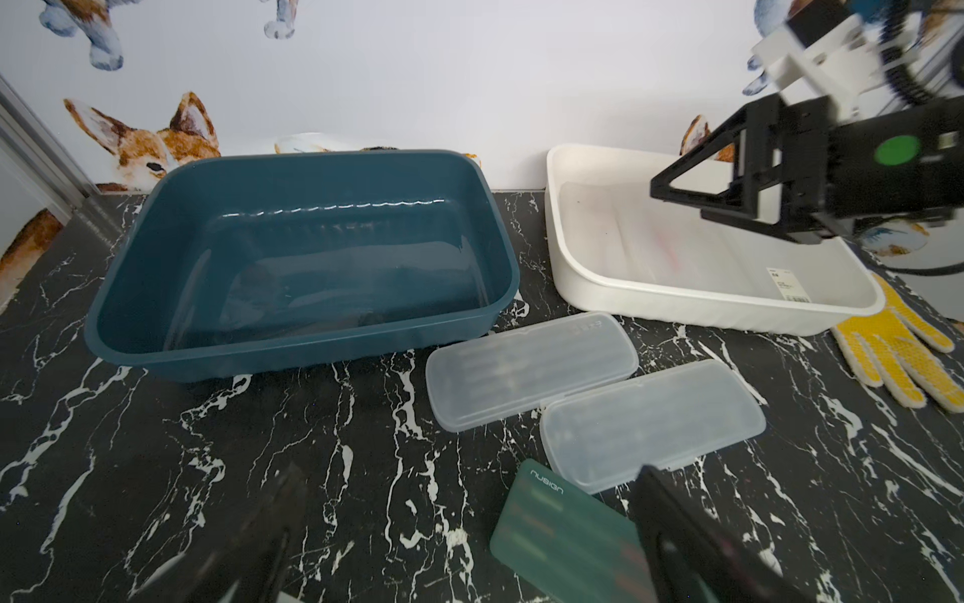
Query: Left of the end effector or right of it, where's the green case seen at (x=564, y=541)? Tell me briefly.
Result: The green case? right.
Query: How far forward until the jaws are level with the green case? Answer in a sentence.
Result: I'd say 0.079 m.
